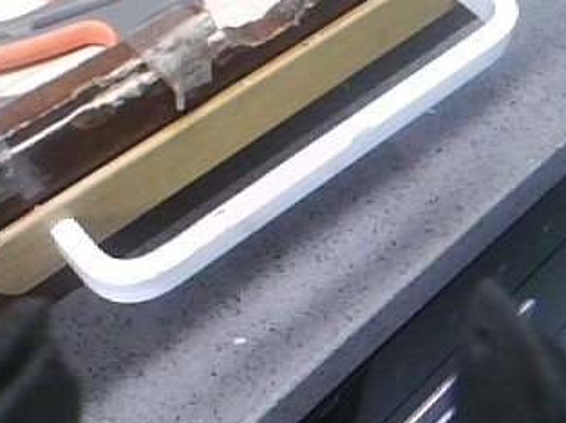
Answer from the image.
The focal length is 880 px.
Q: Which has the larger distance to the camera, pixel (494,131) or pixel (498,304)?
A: Pixel (494,131)
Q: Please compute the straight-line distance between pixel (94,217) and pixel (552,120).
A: 10.8 in
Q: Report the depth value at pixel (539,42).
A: 18.6 in
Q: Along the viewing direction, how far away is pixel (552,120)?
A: 17.4 in
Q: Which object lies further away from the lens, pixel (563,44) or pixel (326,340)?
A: Pixel (563,44)
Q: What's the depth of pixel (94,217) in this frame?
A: 9.7 in
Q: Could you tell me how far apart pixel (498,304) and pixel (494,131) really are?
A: 13.6 in
